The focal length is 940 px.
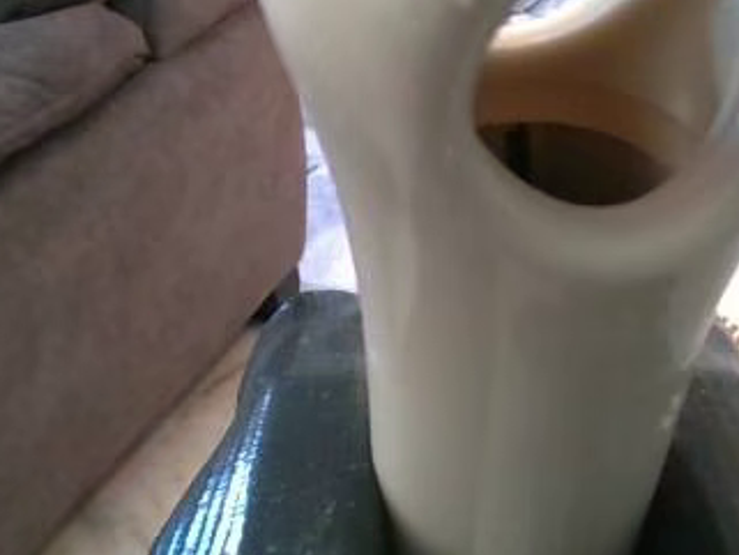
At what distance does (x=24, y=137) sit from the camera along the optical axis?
87.5 cm

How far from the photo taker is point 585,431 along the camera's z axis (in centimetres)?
5.8

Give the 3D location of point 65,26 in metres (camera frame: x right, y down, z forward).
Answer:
(-0.293, -0.243, 0.923)

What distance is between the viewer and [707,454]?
0.067 meters

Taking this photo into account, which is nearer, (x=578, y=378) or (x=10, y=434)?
(x=578, y=378)

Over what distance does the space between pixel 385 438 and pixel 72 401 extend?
965 mm

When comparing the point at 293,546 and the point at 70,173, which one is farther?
the point at 70,173

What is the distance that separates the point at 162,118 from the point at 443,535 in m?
0.976

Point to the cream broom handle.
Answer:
(569, 185)

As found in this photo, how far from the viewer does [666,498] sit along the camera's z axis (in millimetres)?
67

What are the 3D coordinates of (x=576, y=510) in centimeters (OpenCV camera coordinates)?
(1.4, 1.5, 6.2)

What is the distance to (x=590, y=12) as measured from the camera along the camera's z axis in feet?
0.222

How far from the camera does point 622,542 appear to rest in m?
0.066

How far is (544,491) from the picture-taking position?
6.0 centimetres

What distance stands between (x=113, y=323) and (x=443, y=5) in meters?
0.982

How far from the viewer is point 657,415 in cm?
6.0

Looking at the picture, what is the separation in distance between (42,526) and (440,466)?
1026 millimetres

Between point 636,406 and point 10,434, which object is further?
point 10,434
